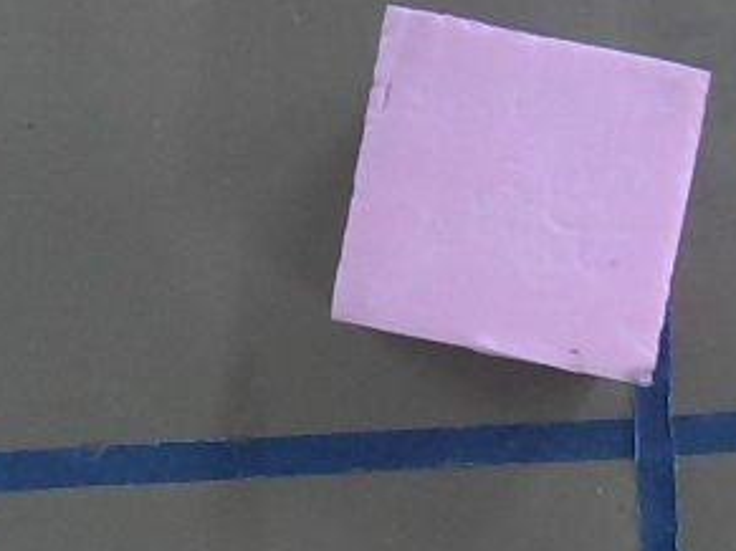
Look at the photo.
please estimate depth for the point at (271, 269)
In inches, please. Leave out the unit. 11.1
Distance, the point at (529, 423) to the point at (97, 157) (inches)? Leave out the unit. 4.7
Assess if the point at (97, 157) is at a larger distance from the camera than the point at (453, 66). (yes/no) yes
How far into the scene is the point at (393, 89), counting from the camera (inches)? Leave out the unit. 8.8
In this picture, how far from the camera is the point at (529, 423) (inches)? Leave out the unit. 10.9
Checking: how far is the point at (266, 140) from my camera right now (inches)? Leave out the unit. 11.2
Estimate the camera's range to the point at (1, 484). In inches, please. Leave out the unit. 11.1
What is the direct line distance between the point at (453, 66) and the point at (271, 269) (inches)? Leave out the unit. 3.2
